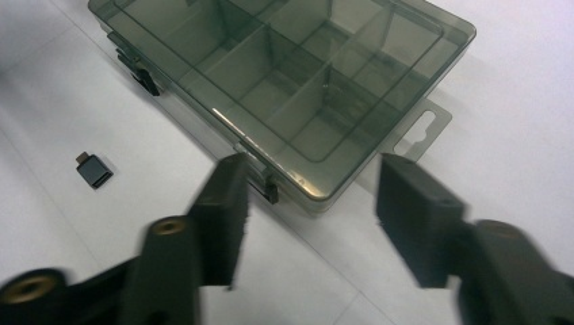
<question>What's the range from the camera to the small dark USB adapter at pixel (92, 169) (cm)? Digits only.</question>
<answer>18.7</answer>
<question>Who is nearer to the camera, the box at pixel (291, 81) or the spot at pixel (370, 304)?</question>
<answer>spot at pixel (370, 304)</answer>
<question>At what distance from the camera does the spot at pixel (424, 155) appear (cm)? Digits only.</question>
<answer>18.2</answer>
<question>How distant is the spot at pixel (203, 270) from the small dark USB adapter at pixel (92, 169) (cm)? Digits only.</question>
<answer>15.5</answer>
<question>Let me know the depth of the spot at pixel (83, 167). Report lengths in cm. Digits only.</question>
<answer>18.8</answer>
<question>How far away does the spot at pixel (243, 301) sit from the point where this was shot (cm)? Digits only.</question>
<answer>15.8</answer>
<question>Depth of the spot at pixel (539, 71) from the viewer (cm)? Digits only.</question>
<answer>20.0</answer>
